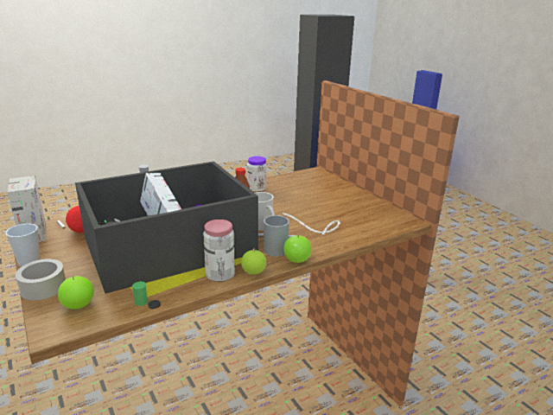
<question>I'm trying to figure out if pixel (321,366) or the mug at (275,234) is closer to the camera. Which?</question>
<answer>the mug at (275,234)</answer>
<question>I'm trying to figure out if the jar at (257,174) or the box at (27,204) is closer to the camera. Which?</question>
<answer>the box</answer>
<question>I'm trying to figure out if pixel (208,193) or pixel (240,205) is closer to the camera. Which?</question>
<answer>pixel (240,205)</answer>
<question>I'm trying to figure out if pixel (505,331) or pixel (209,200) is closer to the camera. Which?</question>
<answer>pixel (209,200)</answer>
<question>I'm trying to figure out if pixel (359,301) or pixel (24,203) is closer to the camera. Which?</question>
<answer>pixel (24,203)</answer>
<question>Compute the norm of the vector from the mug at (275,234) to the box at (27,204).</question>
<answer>about 67 centimetres</answer>
